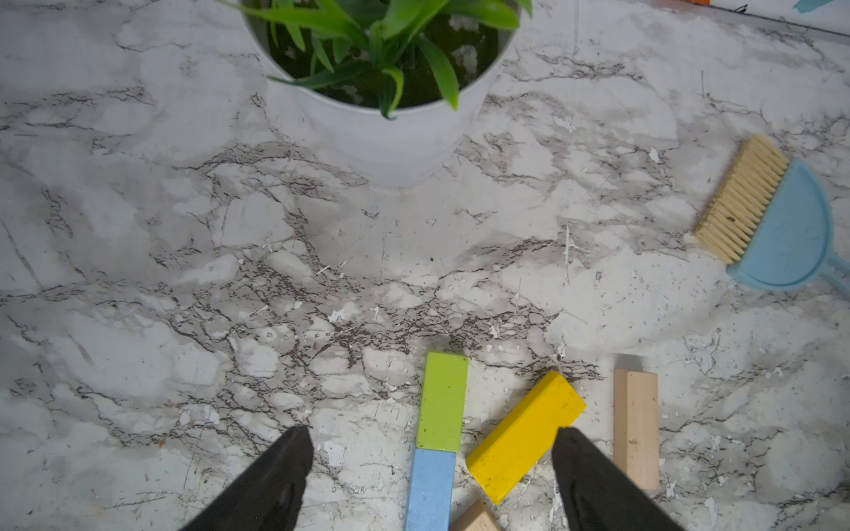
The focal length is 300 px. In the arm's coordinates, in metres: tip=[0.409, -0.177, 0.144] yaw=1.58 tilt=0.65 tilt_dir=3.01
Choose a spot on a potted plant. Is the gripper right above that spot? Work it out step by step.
Potted plant: at (391, 137)
Spot straight below the gripper: (411, 375)
Offset right in the picture ≈ -0.015 m
Offset up in the picture ≈ 0.116 m
Picture right, in the arm's axes = (cos(yaw), sin(yaw)) = (cos(1.58), sin(1.58)) = (-0.009, 1.000)
Picture up, in the arm's axes = (-sin(yaw), cos(yaw)) = (-1.000, -0.009)
Move = offset right × picture right + offset up × picture up = -0.015 × (-0.009, 1.000) + 0.116 × (-1.000, -0.009) = (-0.116, -0.016) m
Target = tip + move = (0.409, -0.177) + (-0.116, -0.016) = (0.293, -0.193) m
Length of the move = √((-0.116)² + (-0.016)²) = 0.117 m
Lined up (within 0.02 m)? 0.117 ≥ 0.02, so no
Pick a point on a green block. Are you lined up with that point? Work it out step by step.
Green block: at (442, 402)
Spot straight below the gripper: (411, 375)
Offset right in the picture ≈ 0.021 m
Offset up in the picture ≈ -0.015 m
Picture right, in the arm's axes = (cos(yaw), sin(yaw)) = (cos(1.58), sin(1.58)) = (-0.009, 1.000)
Picture up, in the arm's axes = (-sin(yaw), cos(yaw)) = (-1.000, -0.009)
Move = offset right × picture right + offset up × picture up = 0.021 × (-0.009, 1.000) + (-0.015) × (-1.000, -0.009) = (0.015, 0.021) m
Target = tip + move = (0.409, -0.177) + (0.015, 0.021) = (0.424, -0.156) m
Length of the move = √(0.015² + 0.021²) = 0.026 m
Lined up (within 0.02 m)? 0.026 ≥ 0.02, so no
